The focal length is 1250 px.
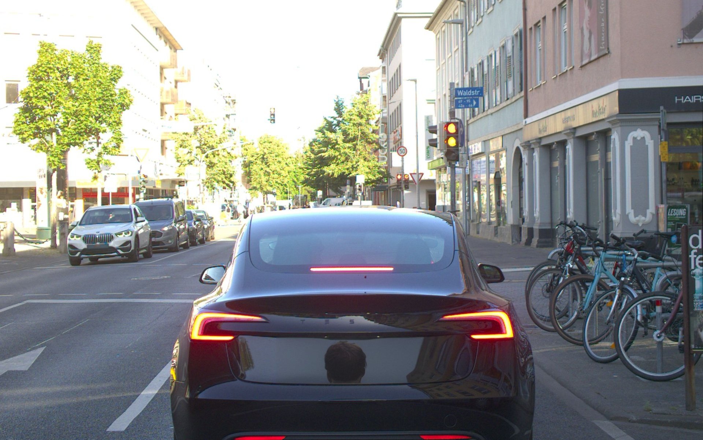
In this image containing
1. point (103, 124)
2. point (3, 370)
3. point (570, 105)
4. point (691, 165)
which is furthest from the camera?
point (103, 124)

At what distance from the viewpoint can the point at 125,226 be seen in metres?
33.5

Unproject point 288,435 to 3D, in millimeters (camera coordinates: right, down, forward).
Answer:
(-274, 990, 5688)

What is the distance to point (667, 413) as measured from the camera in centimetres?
871

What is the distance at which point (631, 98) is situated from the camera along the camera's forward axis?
2718 cm

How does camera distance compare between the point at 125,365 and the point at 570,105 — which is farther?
the point at 570,105

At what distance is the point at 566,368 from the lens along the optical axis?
1112 cm

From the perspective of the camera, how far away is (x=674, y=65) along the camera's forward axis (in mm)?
26965

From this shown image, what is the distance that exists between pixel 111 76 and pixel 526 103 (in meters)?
19.7

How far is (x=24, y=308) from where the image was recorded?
59.7 feet

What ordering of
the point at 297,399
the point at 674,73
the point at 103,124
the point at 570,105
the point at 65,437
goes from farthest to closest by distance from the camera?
the point at 103,124 > the point at 570,105 > the point at 674,73 > the point at 65,437 > the point at 297,399

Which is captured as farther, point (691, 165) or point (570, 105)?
point (570, 105)

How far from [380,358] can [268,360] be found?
510 millimetres

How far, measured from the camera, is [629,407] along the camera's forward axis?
29.7 ft

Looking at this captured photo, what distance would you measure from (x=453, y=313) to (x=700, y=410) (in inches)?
143

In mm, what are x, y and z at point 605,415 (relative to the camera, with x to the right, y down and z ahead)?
(1813, 1407, 8889)

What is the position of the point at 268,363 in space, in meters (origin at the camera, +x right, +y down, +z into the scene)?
(-0.38, 0.69, 5.92)

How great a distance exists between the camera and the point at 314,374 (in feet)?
18.8

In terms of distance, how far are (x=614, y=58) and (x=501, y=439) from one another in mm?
24230

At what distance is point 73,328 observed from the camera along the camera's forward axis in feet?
49.7

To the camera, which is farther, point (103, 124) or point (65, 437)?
point (103, 124)

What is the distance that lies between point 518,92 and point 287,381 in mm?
38262

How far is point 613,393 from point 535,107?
102ft
